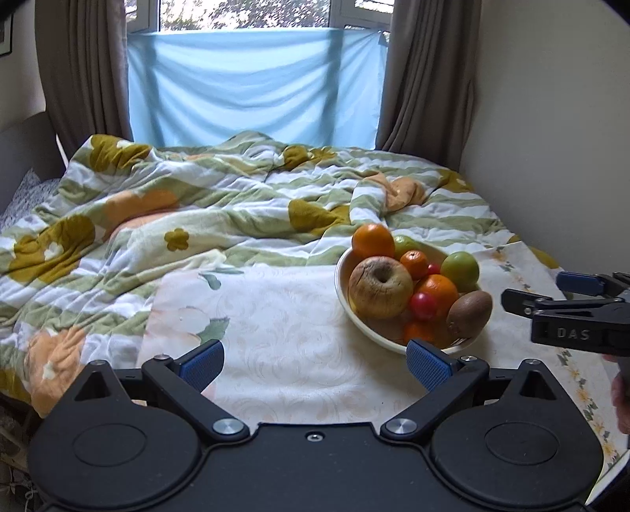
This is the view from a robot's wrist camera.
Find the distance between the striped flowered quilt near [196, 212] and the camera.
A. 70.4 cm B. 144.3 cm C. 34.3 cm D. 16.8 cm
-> A
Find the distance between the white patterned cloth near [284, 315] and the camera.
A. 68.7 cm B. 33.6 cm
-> B
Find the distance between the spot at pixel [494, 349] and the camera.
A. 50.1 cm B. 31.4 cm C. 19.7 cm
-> B
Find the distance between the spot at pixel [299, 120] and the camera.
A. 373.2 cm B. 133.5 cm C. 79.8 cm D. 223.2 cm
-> B
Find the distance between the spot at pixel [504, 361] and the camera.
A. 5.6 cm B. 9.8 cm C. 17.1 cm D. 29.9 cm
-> D
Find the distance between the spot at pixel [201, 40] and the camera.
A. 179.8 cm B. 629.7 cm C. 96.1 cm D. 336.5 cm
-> C
